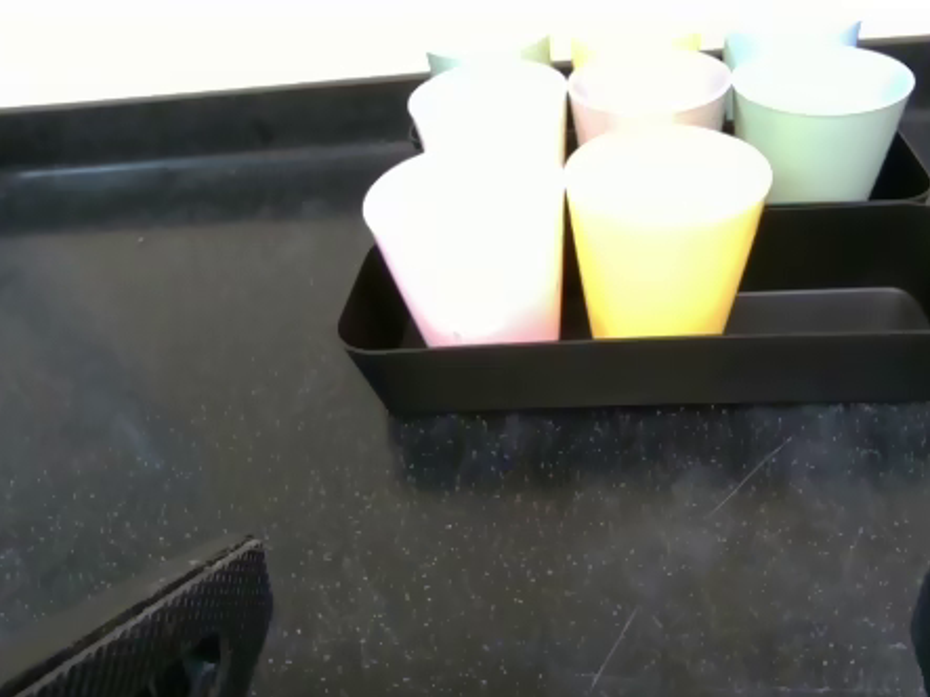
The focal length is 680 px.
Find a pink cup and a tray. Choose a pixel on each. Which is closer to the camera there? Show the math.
Pink cup: at (462, 242), depth: about 23.6 cm
Tray: at (855, 315), depth: about 31.5 cm
Depths: 23.6 < 31.5
Closer: pink cup
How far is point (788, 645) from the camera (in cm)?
21.4
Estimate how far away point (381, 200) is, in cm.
25.8
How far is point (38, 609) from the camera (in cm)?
24.5
